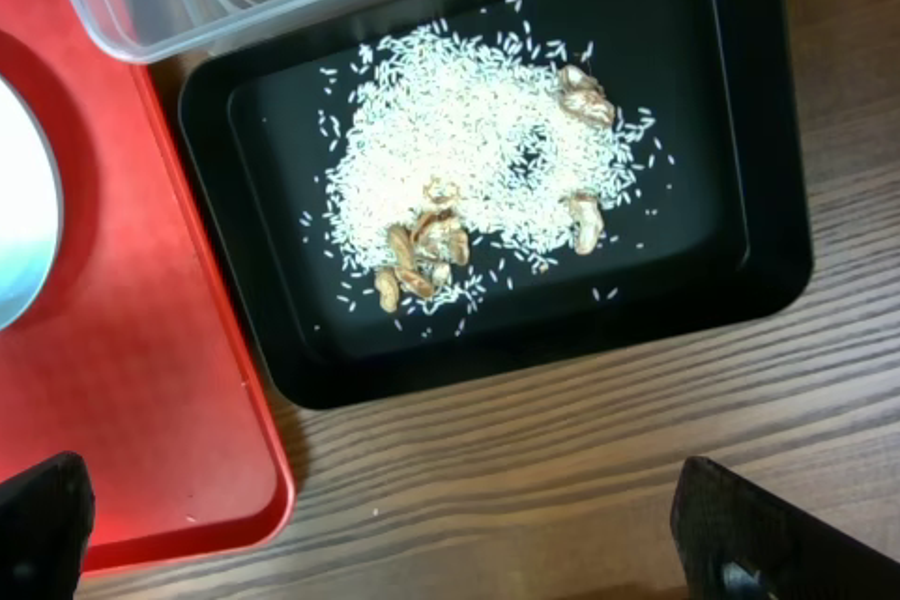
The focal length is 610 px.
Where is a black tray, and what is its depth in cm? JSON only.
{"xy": [683, 27], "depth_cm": 28.9}
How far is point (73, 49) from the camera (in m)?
0.325
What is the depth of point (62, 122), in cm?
33.6
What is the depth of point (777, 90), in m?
0.267
